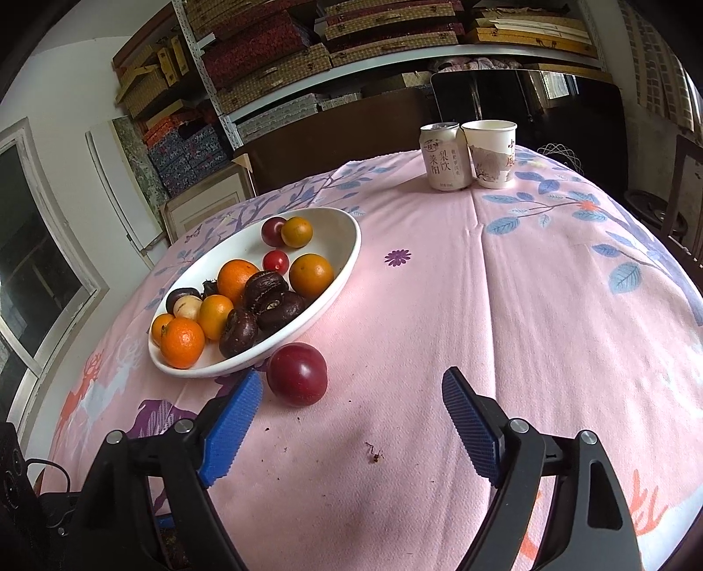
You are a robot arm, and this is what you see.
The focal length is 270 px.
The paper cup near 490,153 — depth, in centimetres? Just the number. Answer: 26.1
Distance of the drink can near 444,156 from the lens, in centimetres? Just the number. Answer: 29.3
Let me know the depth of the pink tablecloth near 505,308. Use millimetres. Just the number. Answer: 167
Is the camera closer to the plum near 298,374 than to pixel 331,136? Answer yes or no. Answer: yes
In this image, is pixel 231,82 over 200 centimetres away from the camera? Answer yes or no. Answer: no
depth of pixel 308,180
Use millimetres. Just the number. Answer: 525
